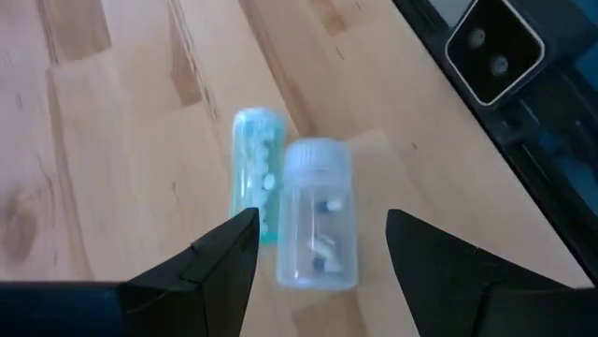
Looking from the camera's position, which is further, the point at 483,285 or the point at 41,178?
the point at 41,178

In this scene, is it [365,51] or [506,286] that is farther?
[365,51]

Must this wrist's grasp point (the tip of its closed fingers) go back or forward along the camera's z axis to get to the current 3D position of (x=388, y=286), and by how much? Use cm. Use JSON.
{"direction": "forward", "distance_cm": 3.7}

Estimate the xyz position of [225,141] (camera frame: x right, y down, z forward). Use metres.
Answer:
(-0.043, -0.017, 0.175)

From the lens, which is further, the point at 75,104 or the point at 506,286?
the point at 75,104

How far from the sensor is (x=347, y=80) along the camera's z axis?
18.7cm

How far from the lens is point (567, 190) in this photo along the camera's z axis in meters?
0.16

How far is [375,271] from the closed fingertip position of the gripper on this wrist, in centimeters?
5.6

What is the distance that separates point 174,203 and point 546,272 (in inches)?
7.54

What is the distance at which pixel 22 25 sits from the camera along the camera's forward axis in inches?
8.23

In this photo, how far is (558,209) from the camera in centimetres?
15.4

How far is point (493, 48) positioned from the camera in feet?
0.45

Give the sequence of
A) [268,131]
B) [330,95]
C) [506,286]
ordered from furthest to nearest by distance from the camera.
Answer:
1. [330,95]
2. [268,131]
3. [506,286]

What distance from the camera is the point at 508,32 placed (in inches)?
4.96

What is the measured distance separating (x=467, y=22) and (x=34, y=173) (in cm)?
24.3

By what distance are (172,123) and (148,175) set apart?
1.34 inches

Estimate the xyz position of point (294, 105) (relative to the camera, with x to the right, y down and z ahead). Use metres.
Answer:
(-0.004, -0.039, 0.182)

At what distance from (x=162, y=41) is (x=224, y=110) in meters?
0.07

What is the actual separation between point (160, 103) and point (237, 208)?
89 millimetres

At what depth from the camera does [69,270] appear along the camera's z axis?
0.15 metres

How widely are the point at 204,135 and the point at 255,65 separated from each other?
0.06 m

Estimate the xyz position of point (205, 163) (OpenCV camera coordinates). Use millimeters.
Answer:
(-54, -4, 171)

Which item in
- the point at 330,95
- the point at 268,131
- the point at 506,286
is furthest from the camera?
the point at 330,95

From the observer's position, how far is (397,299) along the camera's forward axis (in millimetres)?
144

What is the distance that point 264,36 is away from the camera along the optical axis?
0.20 metres

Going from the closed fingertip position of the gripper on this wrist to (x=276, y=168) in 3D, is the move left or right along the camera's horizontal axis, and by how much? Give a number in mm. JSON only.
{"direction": "left", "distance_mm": 22}

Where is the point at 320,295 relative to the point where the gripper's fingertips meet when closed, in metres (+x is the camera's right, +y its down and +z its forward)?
(-0.001, 0.041, 0.037)
